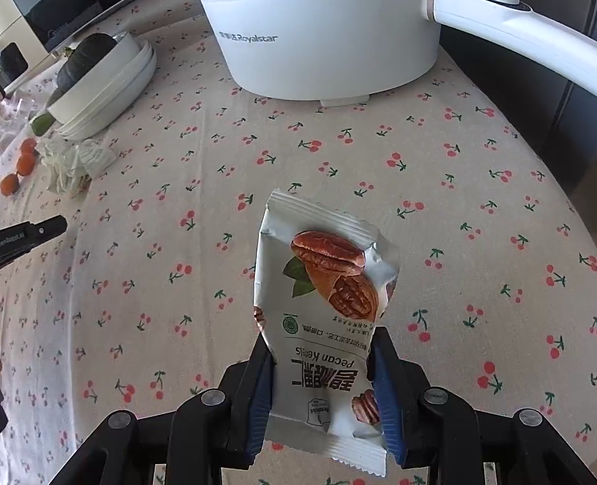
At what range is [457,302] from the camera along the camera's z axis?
0.504 feet

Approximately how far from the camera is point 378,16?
178 millimetres

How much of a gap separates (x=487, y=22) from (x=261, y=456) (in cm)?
29.3

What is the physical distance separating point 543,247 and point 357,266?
0.144 meters

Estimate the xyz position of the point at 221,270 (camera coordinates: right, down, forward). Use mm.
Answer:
(-48, 17, 196)

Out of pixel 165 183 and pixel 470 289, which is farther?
pixel 165 183

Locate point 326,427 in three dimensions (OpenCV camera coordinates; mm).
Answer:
(9, 69, 106)

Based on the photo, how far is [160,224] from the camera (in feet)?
0.747

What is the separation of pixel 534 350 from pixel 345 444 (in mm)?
111

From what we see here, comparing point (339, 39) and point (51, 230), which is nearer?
point (339, 39)

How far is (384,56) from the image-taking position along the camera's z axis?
209 millimetres

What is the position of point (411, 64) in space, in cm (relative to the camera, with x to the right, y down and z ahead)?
(9.0, -15.0, 22.5)

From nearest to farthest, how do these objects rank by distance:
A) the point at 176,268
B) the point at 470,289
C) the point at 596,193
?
the point at 470,289
the point at 176,268
the point at 596,193

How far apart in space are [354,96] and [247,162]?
101 millimetres

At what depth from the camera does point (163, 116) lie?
1.013 feet

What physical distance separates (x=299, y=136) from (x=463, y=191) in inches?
5.09

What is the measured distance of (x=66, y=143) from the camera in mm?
363

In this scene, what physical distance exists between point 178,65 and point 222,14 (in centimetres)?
21.1

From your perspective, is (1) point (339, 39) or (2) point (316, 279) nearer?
(2) point (316, 279)

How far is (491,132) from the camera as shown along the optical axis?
0.209 metres

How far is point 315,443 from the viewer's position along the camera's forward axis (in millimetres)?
106

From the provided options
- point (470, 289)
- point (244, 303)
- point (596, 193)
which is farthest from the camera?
point (596, 193)

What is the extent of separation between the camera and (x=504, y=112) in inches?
13.95
